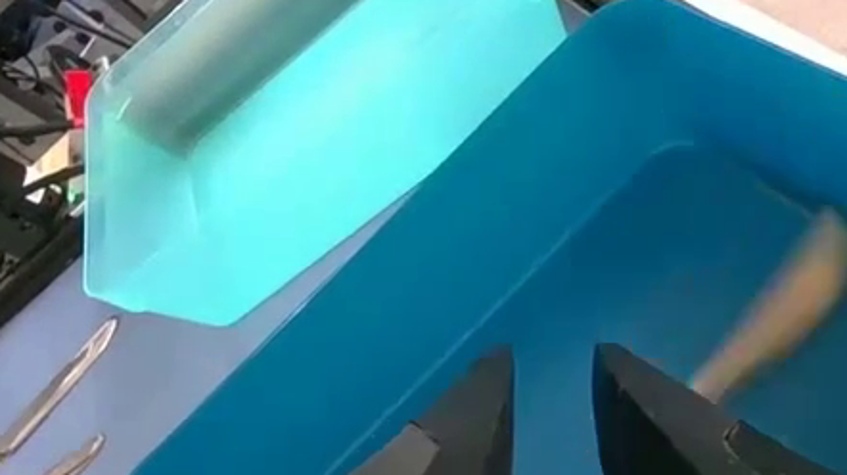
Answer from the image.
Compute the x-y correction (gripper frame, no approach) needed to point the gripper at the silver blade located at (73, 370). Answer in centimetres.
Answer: It's 27.4 cm left and 13.4 cm down in the gripper's frame.
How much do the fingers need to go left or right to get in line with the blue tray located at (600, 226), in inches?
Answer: Probably 1.1 in right.
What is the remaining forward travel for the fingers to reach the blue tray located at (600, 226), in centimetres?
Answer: I'd say 14.0 cm.
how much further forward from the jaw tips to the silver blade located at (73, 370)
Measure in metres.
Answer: I'd say 0.235 m.
